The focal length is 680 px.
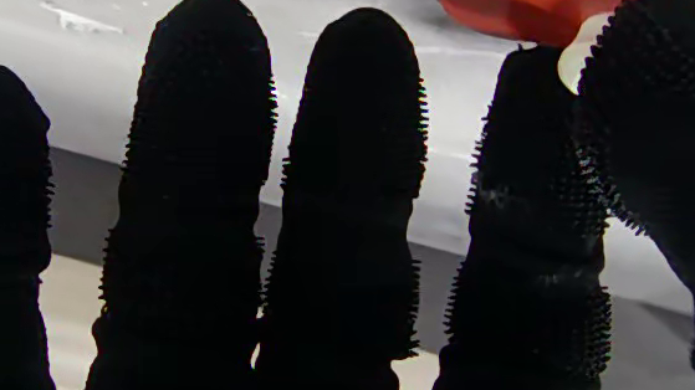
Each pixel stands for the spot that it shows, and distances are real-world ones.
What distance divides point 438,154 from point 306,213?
0.118 metres

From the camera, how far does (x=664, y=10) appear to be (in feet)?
0.236

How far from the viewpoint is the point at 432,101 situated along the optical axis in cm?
16.1

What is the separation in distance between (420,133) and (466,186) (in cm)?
14.8

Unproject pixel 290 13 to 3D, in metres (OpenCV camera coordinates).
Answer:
(-0.011, -0.034, 0.125)

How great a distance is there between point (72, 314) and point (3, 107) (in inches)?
12.07

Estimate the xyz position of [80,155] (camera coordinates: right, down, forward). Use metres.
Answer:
(-0.150, -0.022, 0.368)

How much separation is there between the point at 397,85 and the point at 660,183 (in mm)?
39

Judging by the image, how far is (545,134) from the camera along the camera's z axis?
10.6cm

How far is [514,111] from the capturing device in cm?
10.8

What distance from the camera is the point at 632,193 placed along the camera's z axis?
0.070 meters

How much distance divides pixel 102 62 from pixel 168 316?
0.122 m

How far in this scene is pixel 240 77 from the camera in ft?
0.282

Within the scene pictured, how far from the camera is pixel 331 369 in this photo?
0.094 meters

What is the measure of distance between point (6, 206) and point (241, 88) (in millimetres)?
39

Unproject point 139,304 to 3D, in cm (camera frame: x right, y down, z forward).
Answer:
(-2.6, 1.3, 8.4)

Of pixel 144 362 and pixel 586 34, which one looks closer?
pixel 144 362

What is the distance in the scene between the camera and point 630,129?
7.0 centimetres

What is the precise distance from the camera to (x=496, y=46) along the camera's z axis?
0.403ft
